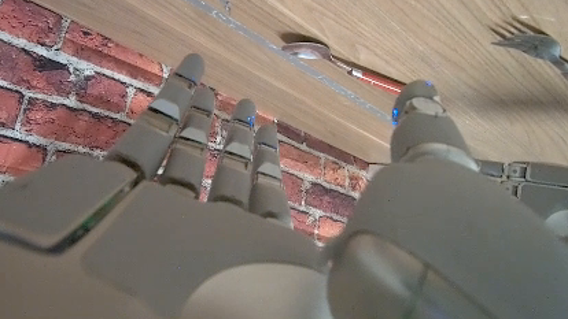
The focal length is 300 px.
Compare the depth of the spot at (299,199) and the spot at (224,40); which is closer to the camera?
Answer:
The spot at (224,40).
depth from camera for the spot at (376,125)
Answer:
Looks like 60.3 cm.
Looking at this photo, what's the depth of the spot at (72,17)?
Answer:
Its depth is about 44.6 cm.
